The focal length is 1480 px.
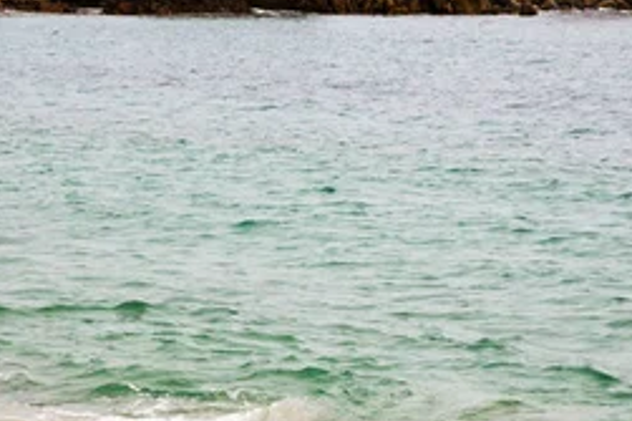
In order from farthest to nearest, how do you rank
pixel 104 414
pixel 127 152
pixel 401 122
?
1. pixel 401 122
2. pixel 127 152
3. pixel 104 414

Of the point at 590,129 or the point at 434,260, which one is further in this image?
the point at 590,129

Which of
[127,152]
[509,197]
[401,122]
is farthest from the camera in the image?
[401,122]

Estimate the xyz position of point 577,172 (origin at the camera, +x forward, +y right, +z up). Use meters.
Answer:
(34.12, 6.01, 0.86)

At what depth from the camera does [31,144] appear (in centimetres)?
3913

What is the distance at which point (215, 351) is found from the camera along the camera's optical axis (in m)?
17.7

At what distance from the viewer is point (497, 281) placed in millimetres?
22243

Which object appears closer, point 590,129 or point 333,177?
point 333,177

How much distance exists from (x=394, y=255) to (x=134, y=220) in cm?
574

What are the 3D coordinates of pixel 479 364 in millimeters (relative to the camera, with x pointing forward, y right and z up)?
(17185, 1908, -1790)

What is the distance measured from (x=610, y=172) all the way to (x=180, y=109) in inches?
763

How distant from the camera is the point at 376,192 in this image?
3124cm

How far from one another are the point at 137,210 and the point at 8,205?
2604mm

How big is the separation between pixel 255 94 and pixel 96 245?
31.0 meters

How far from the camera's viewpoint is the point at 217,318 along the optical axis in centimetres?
1960

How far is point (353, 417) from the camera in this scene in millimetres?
15113

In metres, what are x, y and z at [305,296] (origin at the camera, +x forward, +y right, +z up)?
(21.17, -0.14, -1.23)

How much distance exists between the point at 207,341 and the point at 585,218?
37.4ft

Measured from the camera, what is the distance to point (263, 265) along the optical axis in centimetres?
2344

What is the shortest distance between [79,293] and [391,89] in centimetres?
3753

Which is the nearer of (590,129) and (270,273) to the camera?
(270,273)

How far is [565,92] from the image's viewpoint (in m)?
56.5

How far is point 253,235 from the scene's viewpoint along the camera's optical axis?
85.7ft
